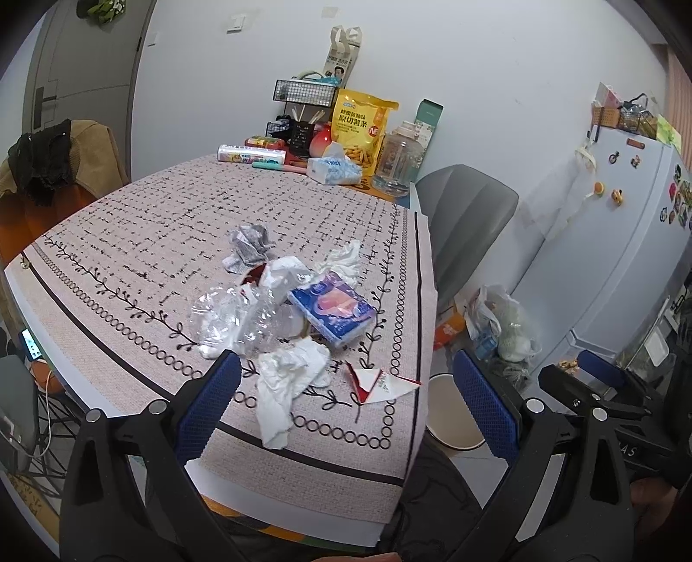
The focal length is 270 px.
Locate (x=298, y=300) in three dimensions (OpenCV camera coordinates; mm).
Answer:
(-44, 21, 242)

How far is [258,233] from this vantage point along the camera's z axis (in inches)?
11.84

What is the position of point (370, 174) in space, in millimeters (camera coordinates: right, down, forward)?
(87, -353, 868)

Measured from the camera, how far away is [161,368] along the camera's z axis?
186 millimetres

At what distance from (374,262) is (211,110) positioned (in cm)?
131.7

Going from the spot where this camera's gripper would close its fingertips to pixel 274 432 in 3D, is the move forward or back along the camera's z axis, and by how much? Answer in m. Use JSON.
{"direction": "forward", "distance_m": 0.040}

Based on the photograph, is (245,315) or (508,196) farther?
(508,196)

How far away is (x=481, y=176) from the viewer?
0.91 m

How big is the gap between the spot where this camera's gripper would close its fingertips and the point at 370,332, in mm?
173

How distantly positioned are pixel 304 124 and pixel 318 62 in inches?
14.11

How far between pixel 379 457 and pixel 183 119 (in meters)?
1.70

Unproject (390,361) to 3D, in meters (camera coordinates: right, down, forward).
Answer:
(0.048, 0.090, 0.271)

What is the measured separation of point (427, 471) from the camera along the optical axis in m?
0.29

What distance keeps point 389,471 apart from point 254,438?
111 mm

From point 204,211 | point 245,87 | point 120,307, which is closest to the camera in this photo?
point 120,307

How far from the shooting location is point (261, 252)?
32.0 cm

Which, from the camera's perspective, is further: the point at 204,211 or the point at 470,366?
the point at 204,211

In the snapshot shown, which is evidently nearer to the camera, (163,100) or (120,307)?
(120,307)

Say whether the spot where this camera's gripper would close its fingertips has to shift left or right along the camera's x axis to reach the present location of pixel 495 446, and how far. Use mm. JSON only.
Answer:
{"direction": "right", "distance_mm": 51}

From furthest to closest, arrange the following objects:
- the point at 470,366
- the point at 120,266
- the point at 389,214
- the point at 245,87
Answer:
1. the point at 245,87
2. the point at 389,214
3. the point at 120,266
4. the point at 470,366

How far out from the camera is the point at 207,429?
0.245ft

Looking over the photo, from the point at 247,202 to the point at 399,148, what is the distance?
0.46m

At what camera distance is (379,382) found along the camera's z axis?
0.24 meters

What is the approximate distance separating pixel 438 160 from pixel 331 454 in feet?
3.74

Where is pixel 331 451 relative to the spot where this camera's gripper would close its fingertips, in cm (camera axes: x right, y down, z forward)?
(-1.1, 10.4, 4.8)

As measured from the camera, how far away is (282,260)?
0.26 metres

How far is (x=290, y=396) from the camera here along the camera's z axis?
0.19 m
